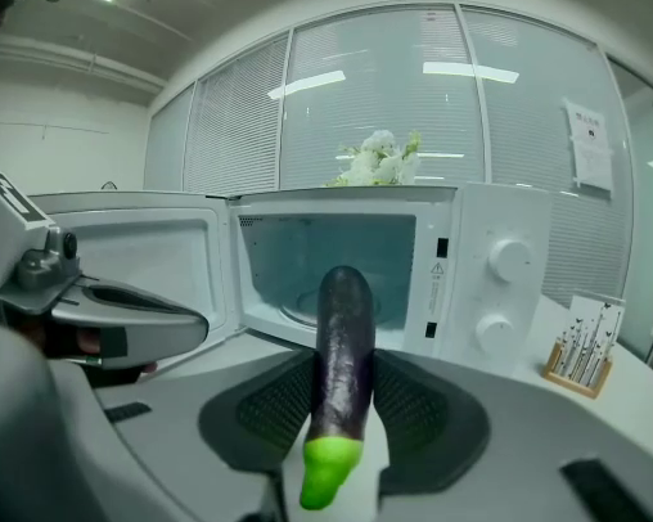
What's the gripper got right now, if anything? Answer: It's holding an eggplant between its two dark jaws.
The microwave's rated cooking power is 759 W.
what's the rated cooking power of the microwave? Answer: 759 W
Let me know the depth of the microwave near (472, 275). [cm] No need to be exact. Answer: 16
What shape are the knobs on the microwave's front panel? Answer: Round
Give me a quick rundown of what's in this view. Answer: A gripper is in front of an open white microwave on a light counter, with a dark purple and green eggplant between its jaws. White flowers show above the microwave, and a small wooden-framed holder stands to the right. Behind are glass panels with blinds, and part of another handheld device and some fingers are visible at the left.
